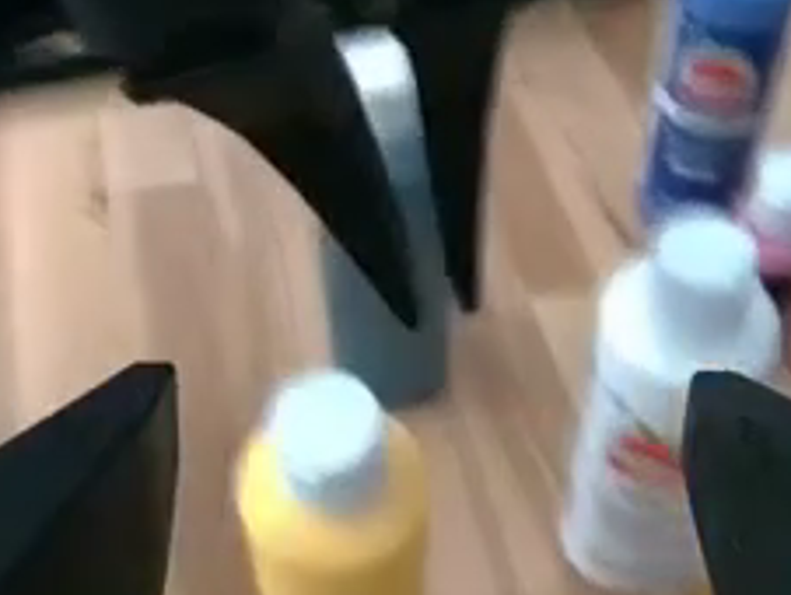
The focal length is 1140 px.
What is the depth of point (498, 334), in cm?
48.7
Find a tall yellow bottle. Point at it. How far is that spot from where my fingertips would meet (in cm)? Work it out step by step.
Where the fingertips would meet: pixel (445, 442), depth ~ 11.0 cm
Tall yellow bottle: pixel (327, 463), depth ~ 26.5 cm
Forward = object depth - fingertip depth = 26.5 - 11.0 = 15.5 cm
Right of the fingertips ~ -1.3 cm
Down from the fingertips ~ 3.2 cm
Straight-line distance = sqrt(forward**2 + right**2 + down**2) = sqrt(15.5**2 + (-1.3)**2 + 3.2**2) = 15.9 cm
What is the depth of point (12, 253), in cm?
53.4
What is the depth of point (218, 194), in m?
0.552
